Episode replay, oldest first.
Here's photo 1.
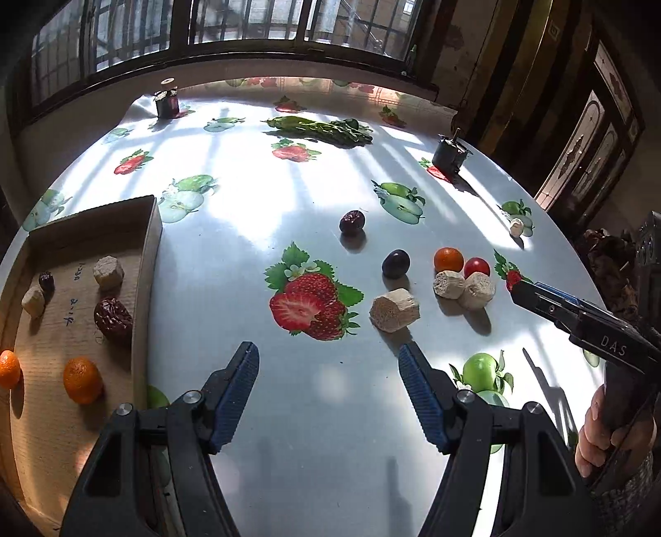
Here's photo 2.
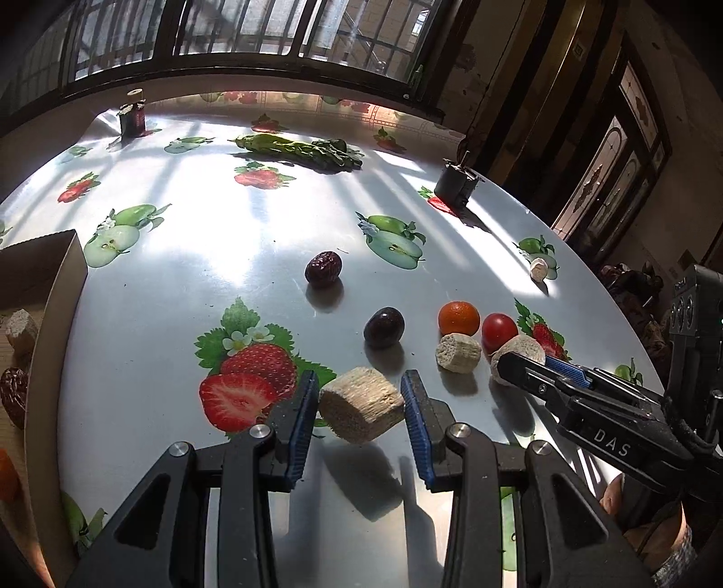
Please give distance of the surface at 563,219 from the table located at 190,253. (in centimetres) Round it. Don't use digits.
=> two hundred ninety-nine centimetres
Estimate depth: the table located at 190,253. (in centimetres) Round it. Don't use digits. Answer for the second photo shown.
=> eighteen centimetres
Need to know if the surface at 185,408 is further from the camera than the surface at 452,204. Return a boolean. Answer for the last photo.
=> false
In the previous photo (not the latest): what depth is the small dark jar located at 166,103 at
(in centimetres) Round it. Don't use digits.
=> thirty-eight centimetres
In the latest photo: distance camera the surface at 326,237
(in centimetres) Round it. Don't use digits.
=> twenty-four centimetres
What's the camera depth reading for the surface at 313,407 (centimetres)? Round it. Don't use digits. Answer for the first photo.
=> fifteen centimetres
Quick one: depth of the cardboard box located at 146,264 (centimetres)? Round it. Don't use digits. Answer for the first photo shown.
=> fifteen centimetres
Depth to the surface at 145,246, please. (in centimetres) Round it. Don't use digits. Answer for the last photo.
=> seventeen centimetres
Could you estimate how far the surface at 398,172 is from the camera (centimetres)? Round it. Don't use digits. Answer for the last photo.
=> forty-three centimetres
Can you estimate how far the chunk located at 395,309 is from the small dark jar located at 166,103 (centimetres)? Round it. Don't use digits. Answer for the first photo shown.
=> sixty-two centimetres
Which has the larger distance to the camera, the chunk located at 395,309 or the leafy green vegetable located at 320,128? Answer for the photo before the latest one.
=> the leafy green vegetable
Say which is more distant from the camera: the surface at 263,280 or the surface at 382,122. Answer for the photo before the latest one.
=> the surface at 382,122
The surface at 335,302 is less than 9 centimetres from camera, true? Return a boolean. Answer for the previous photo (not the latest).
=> false
